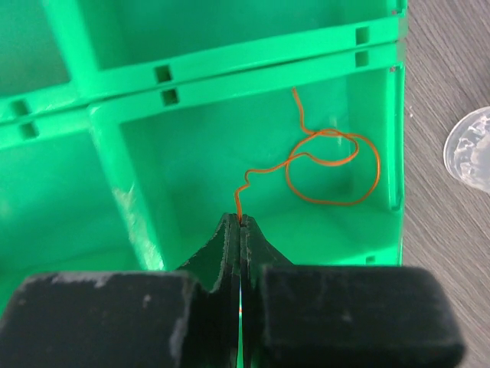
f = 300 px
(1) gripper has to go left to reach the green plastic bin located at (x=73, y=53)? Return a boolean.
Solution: true
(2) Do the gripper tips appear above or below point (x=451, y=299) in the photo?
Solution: above
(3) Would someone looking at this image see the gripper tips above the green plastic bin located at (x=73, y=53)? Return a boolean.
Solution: false
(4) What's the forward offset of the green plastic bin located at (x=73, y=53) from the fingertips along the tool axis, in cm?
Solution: 3.3
